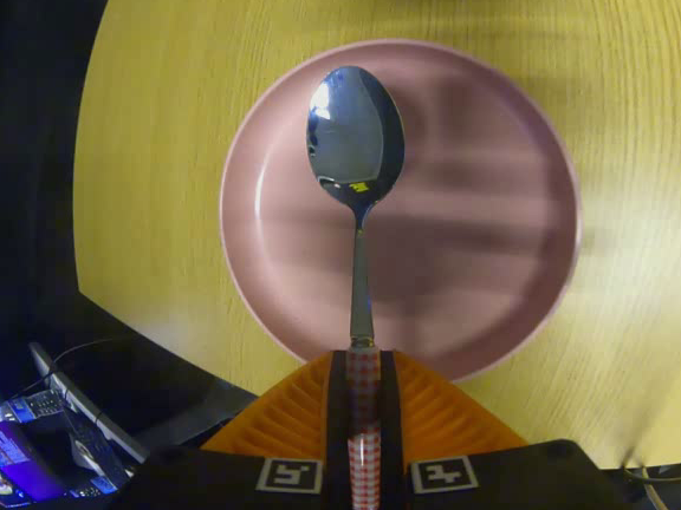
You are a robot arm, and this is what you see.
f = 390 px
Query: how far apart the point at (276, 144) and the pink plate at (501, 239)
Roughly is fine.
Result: Best guess: 15 cm.
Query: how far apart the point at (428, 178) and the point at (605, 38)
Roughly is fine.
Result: Roughly 14 cm.
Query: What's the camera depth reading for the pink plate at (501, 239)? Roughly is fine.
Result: That's 19 cm.
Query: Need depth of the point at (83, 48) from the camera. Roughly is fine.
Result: It's about 60 cm away.
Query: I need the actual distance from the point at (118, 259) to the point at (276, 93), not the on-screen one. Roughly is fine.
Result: Around 31 cm.
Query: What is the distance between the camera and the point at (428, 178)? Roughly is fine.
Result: About 20 cm from the camera.
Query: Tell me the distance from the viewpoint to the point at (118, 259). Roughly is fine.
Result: The camera is 40 cm from the point at (118, 259).
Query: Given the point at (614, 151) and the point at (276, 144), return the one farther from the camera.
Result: I think the point at (276, 144).
